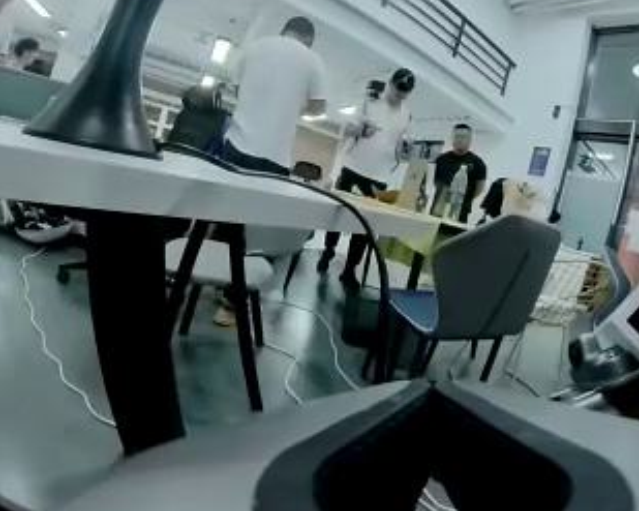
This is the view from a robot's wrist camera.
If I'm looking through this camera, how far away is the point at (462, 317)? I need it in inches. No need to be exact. 36in.
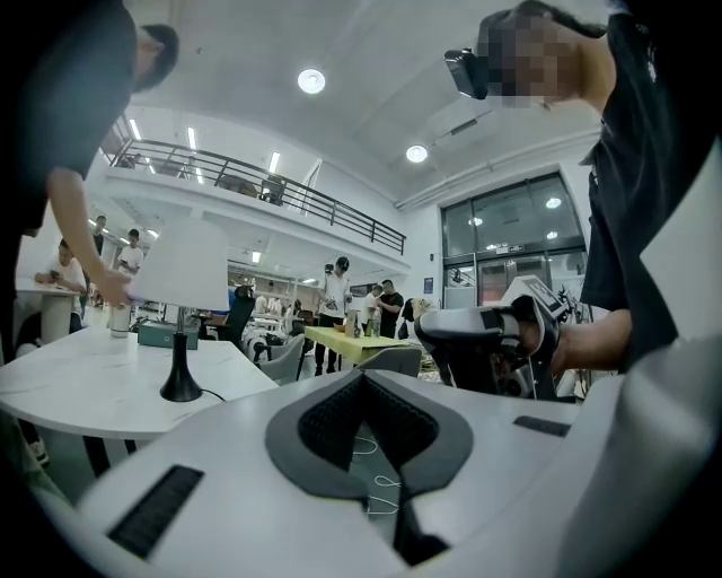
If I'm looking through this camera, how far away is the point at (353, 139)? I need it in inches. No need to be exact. 118in.
